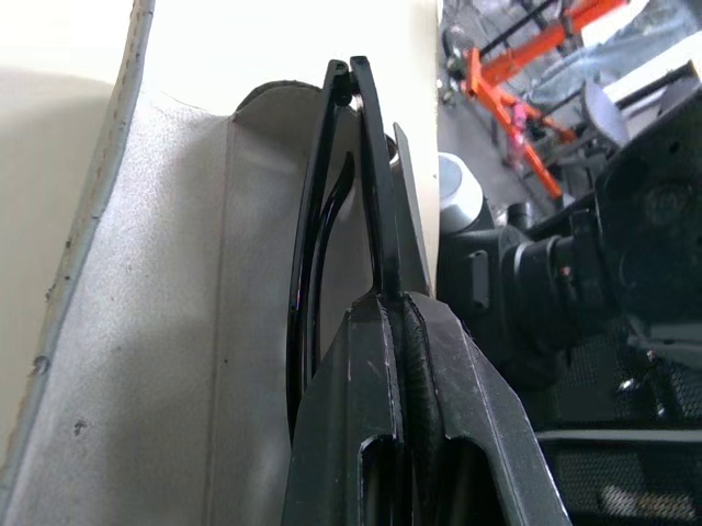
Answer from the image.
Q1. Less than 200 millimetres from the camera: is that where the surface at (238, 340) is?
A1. Yes

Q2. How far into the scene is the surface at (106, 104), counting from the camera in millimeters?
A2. The depth is 106 millimetres.

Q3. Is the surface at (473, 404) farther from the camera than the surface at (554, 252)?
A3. No

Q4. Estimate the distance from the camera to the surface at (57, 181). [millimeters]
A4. It's 94 millimetres away.

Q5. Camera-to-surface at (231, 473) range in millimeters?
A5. It's about 97 millimetres away.

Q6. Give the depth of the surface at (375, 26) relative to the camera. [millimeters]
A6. The depth is 212 millimetres.

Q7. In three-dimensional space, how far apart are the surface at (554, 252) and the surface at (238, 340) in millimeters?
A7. ~254 millimetres

